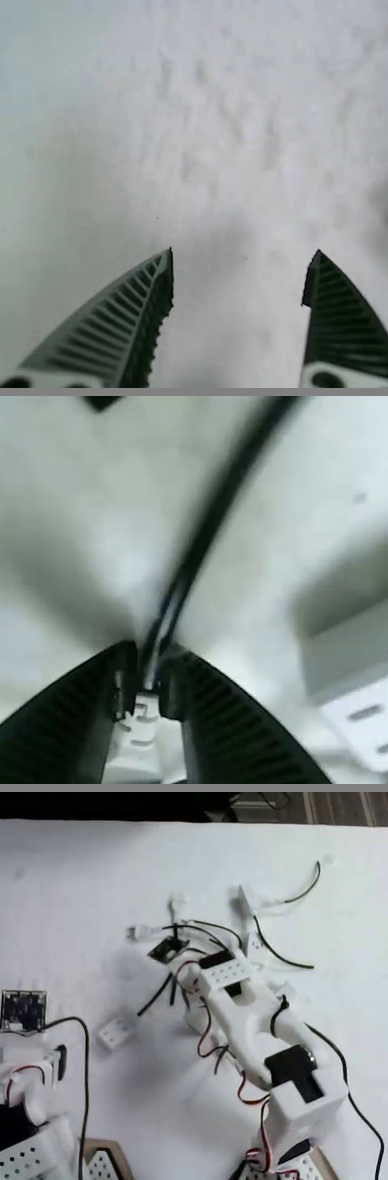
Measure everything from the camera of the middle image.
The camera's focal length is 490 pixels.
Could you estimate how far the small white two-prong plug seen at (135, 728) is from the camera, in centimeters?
approx. 12.8 centimeters
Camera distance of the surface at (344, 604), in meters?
approx. 0.111 meters
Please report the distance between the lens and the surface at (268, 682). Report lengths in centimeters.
approx. 12.3 centimeters
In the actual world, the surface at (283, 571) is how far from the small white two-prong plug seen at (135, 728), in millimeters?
approx. 57 millimeters
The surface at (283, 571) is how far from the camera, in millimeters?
approx. 107 millimeters
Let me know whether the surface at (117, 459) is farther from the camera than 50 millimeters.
yes
